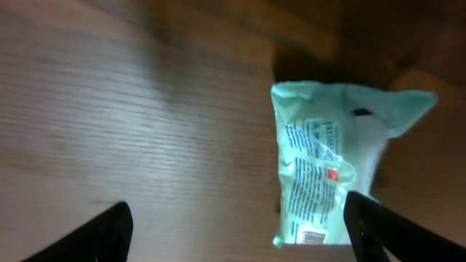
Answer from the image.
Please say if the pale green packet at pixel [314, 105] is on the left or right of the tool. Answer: right
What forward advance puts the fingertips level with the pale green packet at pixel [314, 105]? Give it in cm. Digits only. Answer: 3.9
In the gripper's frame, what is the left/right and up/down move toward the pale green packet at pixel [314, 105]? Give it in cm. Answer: right 4.1, then up 3.4
